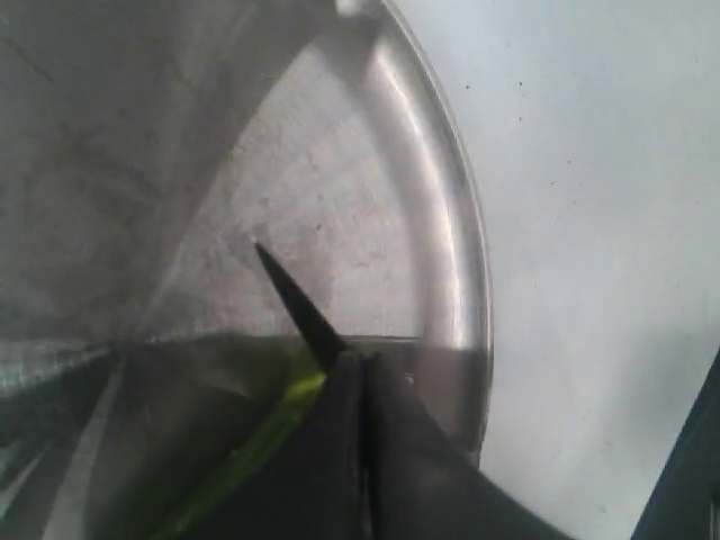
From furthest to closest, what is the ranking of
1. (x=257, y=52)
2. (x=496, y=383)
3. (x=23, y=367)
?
(x=496, y=383) > (x=257, y=52) > (x=23, y=367)

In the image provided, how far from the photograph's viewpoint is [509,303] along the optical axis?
0.811 feet

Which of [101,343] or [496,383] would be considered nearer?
[101,343]

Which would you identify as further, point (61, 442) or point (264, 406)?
point (264, 406)

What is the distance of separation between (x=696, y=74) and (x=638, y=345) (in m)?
0.240

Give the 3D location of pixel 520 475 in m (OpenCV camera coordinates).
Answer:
(0.070, 0.100, 0.242)

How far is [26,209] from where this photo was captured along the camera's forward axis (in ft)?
0.417

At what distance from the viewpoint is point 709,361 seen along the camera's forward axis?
413 millimetres

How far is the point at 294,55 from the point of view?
17.5cm

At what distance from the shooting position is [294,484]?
0.070 metres

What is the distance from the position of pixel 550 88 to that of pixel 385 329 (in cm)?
16.3

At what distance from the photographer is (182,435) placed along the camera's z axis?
0.501ft

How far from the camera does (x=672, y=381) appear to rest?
36.5cm

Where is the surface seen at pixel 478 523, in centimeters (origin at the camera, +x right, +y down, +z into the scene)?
(1.3, 3.0, 6.1)

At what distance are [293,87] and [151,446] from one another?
0.366ft

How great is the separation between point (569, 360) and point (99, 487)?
22.1 cm

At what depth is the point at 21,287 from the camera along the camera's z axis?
0.127 meters
